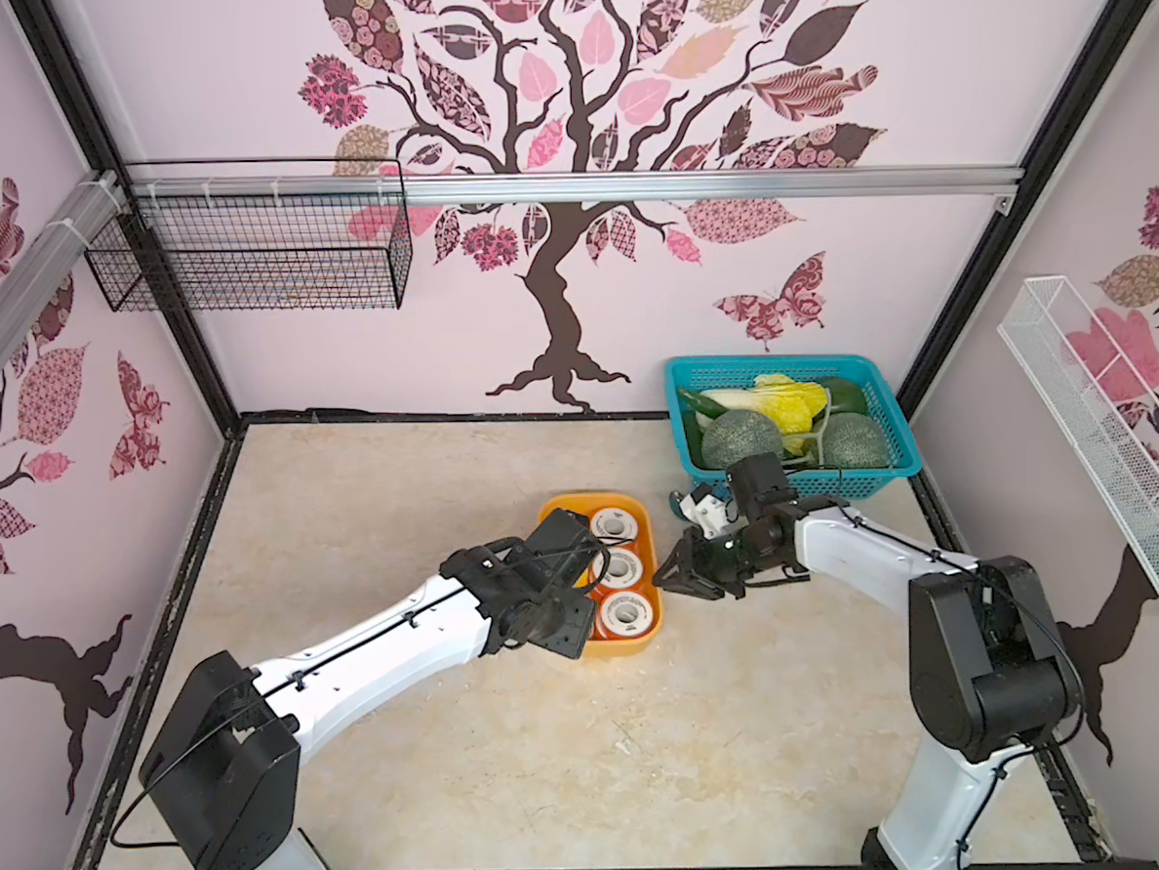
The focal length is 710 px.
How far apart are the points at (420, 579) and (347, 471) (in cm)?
25.5
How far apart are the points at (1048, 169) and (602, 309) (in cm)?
60.9
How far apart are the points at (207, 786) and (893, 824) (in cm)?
58.9
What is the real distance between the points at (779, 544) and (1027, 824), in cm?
46.2
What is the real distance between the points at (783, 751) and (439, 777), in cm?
42.4
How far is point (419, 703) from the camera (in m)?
0.914
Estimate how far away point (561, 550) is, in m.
0.638
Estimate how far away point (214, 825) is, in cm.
43.4
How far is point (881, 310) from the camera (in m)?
1.131
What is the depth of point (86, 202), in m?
0.845
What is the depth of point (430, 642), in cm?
53.0
